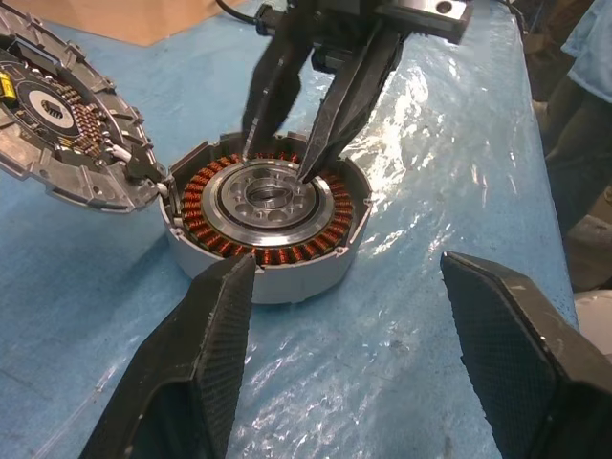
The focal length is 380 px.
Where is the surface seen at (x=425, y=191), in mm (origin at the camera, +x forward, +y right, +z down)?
(229, 73, -25)

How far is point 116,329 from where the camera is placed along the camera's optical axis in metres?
0.146

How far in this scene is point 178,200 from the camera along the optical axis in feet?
0.549

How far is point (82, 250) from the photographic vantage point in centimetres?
17.0

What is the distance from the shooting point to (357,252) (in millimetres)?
187

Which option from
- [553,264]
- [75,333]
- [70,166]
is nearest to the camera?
[70,166]

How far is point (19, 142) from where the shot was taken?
0.104 m

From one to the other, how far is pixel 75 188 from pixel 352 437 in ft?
0.394

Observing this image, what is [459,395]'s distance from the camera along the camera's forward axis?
0.140 metres

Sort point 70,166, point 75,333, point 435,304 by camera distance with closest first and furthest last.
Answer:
point 70,166
point 75,333
point 435,304

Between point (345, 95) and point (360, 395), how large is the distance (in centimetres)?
11.3

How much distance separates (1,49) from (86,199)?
63 mm

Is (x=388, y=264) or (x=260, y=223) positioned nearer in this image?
(x=260, y=223)

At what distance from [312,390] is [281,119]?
115 millimetres

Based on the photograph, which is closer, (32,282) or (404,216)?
(32,282)

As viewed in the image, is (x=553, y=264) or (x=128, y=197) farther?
(x=553, y=264)

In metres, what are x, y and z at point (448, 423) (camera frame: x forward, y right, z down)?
(0.133, 0.051, 0.068)

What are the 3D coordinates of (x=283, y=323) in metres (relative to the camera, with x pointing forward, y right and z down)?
(0.155, -0.009, 0.038)

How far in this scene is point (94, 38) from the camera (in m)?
0.337

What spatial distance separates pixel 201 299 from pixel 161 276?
9.9 centimetres

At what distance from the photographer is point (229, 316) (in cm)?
7.8

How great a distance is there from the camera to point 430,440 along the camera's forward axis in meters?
0.128

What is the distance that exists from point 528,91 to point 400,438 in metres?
0.370
